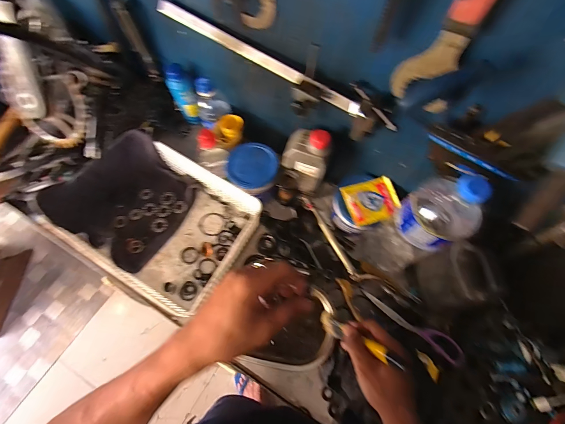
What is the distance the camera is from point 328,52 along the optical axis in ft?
1.416

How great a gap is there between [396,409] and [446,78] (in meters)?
0.388

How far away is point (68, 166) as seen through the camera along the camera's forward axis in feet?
2.032

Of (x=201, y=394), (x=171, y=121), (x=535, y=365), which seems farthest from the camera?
(x=201, y=394)

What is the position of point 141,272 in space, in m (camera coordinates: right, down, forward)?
(-0.275, 0.118, 0.568)

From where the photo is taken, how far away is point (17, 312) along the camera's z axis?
1301mm

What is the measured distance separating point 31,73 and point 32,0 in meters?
0.448

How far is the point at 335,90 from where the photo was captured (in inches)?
17.04

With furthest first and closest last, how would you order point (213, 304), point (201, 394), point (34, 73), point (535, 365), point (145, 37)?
point (201, 394) → point (145, 37) → point (535, 365) → point (34, 73) → point (213, 304)

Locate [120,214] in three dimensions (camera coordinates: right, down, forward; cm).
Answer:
(-33.6, 0.6, 60.4)

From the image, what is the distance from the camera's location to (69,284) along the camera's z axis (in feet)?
4.479

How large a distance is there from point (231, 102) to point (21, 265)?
56.57 inches

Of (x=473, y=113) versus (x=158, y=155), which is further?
(x=158, y=155)

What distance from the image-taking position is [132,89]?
69.2 cm

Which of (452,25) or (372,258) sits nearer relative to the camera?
(452,25)

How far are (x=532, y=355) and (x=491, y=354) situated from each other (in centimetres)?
7.0

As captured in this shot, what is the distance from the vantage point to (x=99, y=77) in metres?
0.418

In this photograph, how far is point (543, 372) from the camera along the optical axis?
19.03 inches

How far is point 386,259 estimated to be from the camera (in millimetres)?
588

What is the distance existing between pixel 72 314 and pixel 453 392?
4.878ft

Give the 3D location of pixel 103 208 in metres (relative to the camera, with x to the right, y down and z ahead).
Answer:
(-0.362, -0.007, 0.589)

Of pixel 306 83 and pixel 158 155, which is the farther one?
pixel 158 155

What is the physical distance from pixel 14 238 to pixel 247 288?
1737 mm
